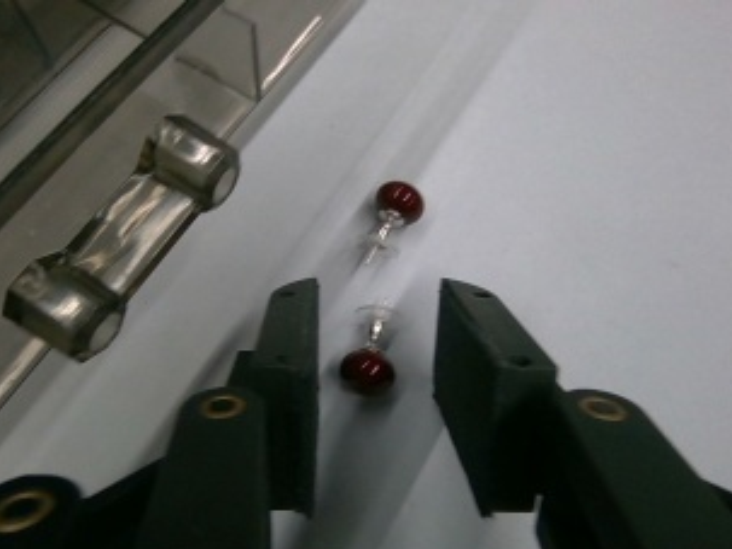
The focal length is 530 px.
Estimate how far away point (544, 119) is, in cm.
13.9
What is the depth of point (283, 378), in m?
0.072
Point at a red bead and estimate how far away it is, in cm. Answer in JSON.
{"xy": [366, 368], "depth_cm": 10.4}
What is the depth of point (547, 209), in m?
0.129
